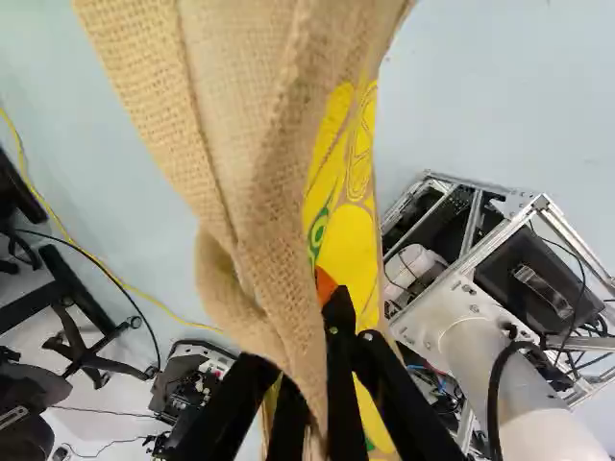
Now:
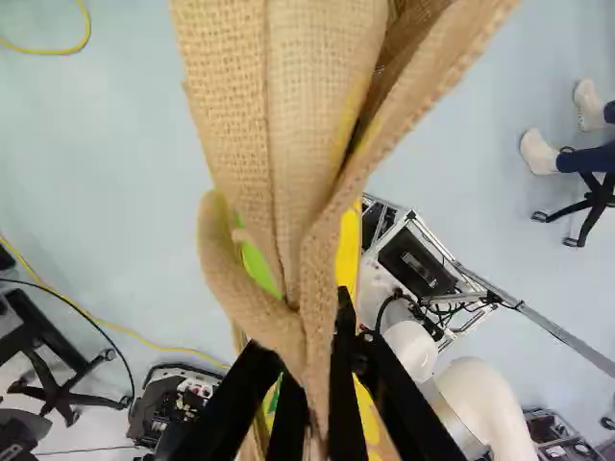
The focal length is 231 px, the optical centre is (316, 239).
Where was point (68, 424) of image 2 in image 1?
[97, 387]
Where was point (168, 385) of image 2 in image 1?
[190, 363]
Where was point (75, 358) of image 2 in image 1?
[103, 321]
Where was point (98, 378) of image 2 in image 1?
[126, 345]
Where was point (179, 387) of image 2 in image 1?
[200, 367]
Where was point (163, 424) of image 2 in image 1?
[183, 405]
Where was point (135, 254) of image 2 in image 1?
[161, 216]
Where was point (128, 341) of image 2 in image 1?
[154, 310]
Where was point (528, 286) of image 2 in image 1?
out of view
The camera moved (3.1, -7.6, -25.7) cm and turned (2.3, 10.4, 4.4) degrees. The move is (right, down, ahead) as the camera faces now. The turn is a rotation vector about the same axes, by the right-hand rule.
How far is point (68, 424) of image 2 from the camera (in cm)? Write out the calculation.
Match in image 1: (97, 387)
Lens distortion: too large to triangulate
Depth ≈ 130.7 cm
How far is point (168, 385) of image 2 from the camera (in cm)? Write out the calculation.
Match in image 1: (190, 363)
Lens distortion: small
Corrected for the turn = (190, 363) rotated by (-2.3, -10.4, -4.4) degrees = (137, 405)
Disparity in x = 137 - 168 = -31 px
Pixels from centre = 137 - 316 = -179 px
Depth = (focal length · move right - pixels from centre · move ahead) / disparity = (231 · 3.1 - (-179) · (-25.7)) / (-31) = (716.1 - 4600.3) / (-31) = -3884.2 / (-31) = 125.3 cm
